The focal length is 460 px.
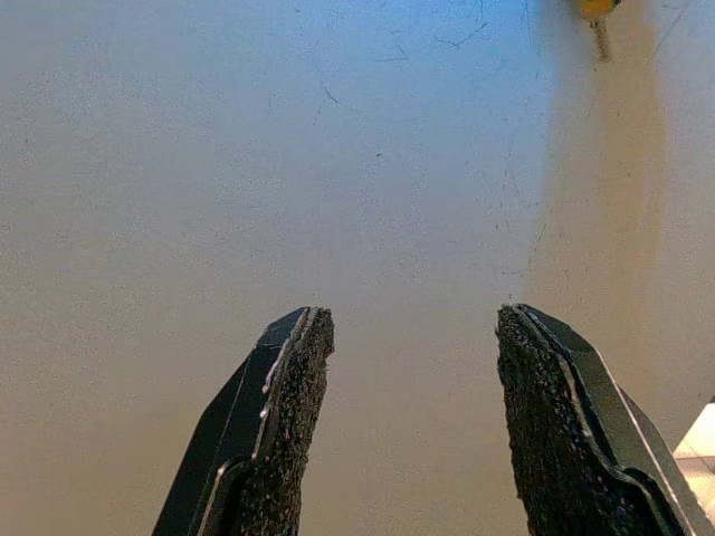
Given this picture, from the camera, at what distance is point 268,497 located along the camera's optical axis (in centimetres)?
7.5

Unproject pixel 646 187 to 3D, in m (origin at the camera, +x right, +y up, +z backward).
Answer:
(0.220, 0.062, -0.349)

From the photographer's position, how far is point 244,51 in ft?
0.885

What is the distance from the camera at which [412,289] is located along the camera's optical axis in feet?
1.232

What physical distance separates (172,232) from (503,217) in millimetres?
246

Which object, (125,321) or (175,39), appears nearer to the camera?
(175,39)

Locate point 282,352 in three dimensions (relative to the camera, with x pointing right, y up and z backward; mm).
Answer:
(-15, -16, -85)

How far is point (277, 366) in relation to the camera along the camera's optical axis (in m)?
0.082

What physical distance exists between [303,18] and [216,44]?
53mm

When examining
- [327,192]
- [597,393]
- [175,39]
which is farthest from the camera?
[327,192]

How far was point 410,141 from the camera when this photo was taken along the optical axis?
0.310m

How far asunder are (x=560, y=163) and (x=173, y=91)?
26.7 cm

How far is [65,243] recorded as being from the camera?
318 mm

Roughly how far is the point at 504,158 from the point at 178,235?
239 millimetres

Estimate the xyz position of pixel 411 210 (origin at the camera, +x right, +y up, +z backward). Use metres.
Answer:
(0.037, 0.042, -0.338)

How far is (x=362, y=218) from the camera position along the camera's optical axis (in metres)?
0.337

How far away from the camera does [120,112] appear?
0.278 m

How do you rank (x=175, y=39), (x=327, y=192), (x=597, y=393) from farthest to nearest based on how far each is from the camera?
(x=327, y=192), (x=175, y=39), (x=597, y=393)

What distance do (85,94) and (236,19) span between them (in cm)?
10.2

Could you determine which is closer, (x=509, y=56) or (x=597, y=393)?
(x=597, y=393)

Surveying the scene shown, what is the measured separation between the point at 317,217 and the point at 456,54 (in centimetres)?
14.1

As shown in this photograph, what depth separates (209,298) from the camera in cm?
35.5
